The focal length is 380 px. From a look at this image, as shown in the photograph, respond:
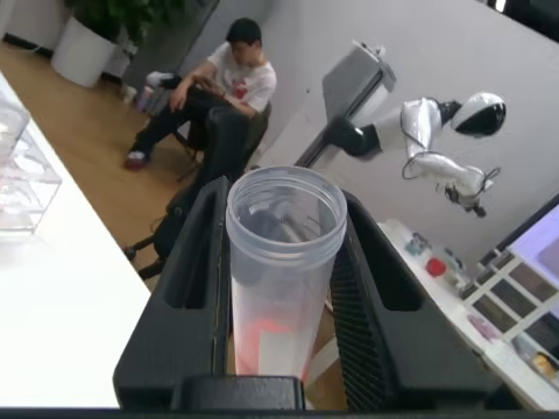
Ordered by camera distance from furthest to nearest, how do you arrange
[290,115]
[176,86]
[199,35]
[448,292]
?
[290,115]
[199,35]
[176,86]
[448,292]

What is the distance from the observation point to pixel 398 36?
300.8 cm

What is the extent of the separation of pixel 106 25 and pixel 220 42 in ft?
3.187

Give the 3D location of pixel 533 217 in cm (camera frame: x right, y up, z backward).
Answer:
(149.9, -4.6, -235.3)

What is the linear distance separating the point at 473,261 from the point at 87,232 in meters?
2.868

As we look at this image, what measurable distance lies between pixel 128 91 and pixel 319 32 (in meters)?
1.692

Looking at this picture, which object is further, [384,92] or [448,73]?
[448,73]

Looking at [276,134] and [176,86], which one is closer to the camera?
[176,86]

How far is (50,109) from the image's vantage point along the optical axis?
214.3 cm

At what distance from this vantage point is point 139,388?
0.067 metres

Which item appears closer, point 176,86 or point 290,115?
point 176,86

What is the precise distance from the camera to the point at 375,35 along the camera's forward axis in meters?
3.076

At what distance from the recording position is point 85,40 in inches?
100.94

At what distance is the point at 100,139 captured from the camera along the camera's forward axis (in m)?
2.272

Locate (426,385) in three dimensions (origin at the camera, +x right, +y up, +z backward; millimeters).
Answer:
(27, -33, -72)

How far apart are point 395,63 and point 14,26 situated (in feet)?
9.157

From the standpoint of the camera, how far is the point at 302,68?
332.0 cm

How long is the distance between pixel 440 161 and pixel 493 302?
633 millimetres

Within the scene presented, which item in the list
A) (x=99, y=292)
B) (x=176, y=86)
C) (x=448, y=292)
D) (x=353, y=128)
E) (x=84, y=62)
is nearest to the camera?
(x=99, y=292)

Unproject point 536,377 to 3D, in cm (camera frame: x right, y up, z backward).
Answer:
(88.8, -58.5, -137.3)

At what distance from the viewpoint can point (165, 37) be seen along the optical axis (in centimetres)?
310.8

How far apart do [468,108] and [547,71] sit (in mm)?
1377

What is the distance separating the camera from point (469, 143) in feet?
9.124
